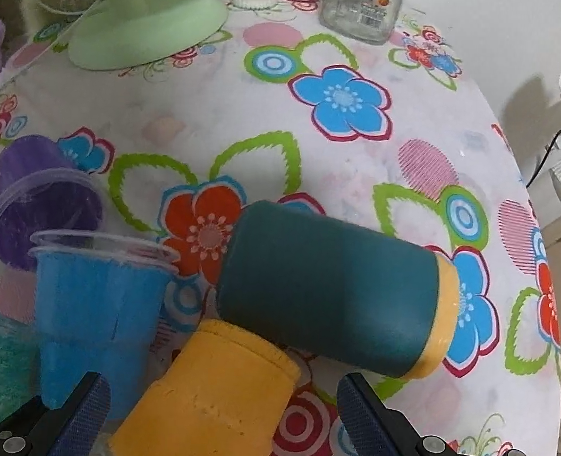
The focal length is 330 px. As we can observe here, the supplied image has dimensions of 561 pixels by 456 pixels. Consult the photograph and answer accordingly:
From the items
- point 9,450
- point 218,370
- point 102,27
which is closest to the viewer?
point 9,450

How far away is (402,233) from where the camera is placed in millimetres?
206

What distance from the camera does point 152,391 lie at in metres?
0.109

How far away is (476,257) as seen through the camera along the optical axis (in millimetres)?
206

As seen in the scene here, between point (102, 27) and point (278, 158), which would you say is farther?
point (102, 27)

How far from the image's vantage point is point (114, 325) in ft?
0.390

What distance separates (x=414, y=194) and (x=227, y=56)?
0.194 m

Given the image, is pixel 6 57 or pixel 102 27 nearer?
pixel 102 27

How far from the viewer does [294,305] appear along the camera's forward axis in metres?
0.131

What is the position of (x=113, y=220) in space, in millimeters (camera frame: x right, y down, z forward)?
(-106, -8, 191)

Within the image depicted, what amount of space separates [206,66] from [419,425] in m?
0.310

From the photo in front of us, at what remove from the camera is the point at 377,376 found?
0.167 meters

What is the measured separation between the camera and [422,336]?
12.6cm

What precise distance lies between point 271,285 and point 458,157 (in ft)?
0.684

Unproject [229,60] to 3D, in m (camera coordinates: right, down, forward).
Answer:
(-0.038, -0.150, 0.263)

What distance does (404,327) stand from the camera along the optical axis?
12.8 cm

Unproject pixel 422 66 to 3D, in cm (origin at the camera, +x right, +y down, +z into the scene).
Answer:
(15.4, -17.5, 29.3)

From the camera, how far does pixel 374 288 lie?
0.133m

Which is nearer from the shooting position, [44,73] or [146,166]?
[146,166]

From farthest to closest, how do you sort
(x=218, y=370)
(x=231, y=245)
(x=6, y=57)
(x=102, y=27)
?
(x=6, y=57) → (x=102, y=27) → (x=231, y=245) → (x=218, y=370)

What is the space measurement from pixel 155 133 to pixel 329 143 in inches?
4.92

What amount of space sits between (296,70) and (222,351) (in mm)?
238

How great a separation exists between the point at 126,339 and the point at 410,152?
22.8cm
